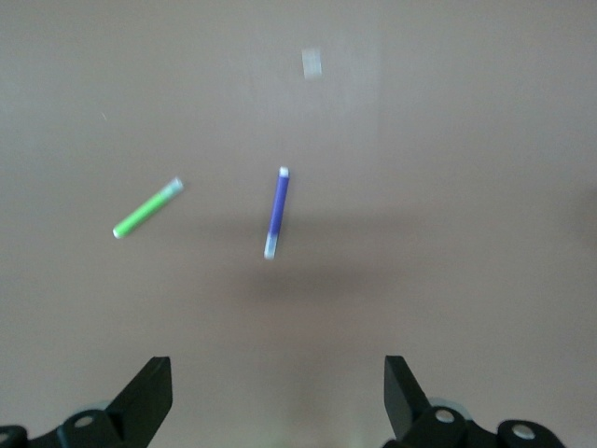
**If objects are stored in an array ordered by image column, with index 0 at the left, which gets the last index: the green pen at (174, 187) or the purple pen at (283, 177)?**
the purple pen

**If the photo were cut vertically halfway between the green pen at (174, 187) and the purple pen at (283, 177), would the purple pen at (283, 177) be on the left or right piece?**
right

